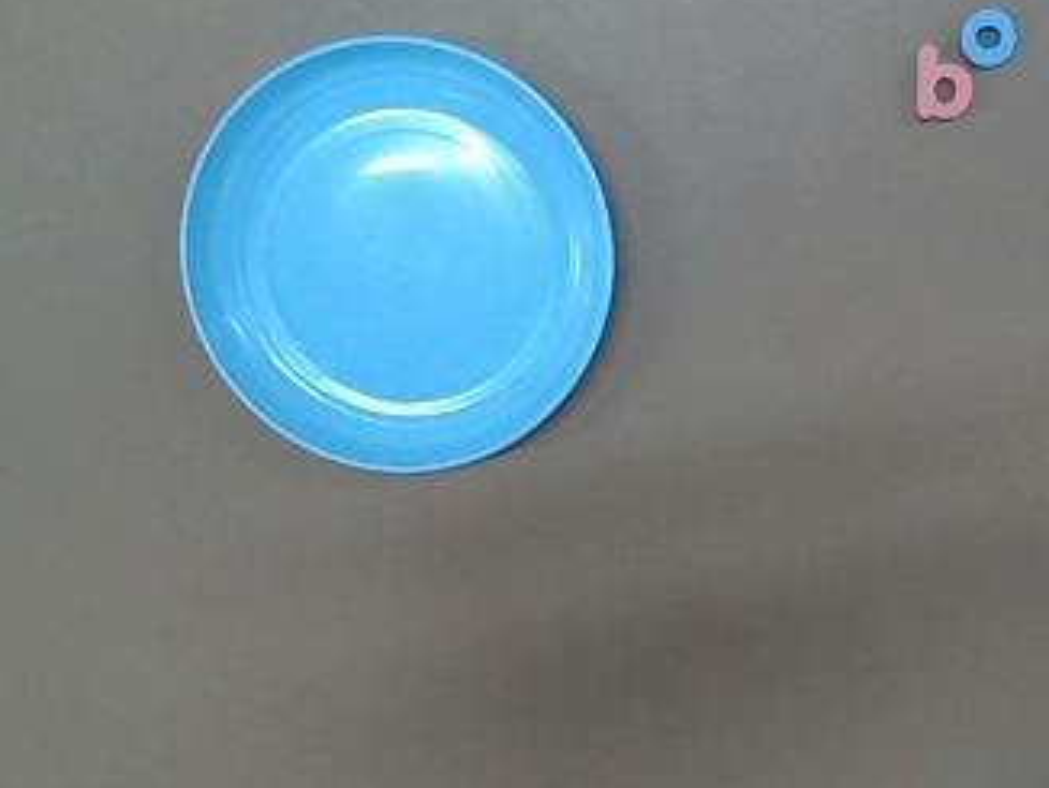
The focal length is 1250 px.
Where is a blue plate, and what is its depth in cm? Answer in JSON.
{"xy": [403, 258], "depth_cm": 58.4}
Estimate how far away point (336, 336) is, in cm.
59.0
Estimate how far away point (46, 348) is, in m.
0.599
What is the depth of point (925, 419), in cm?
60.0
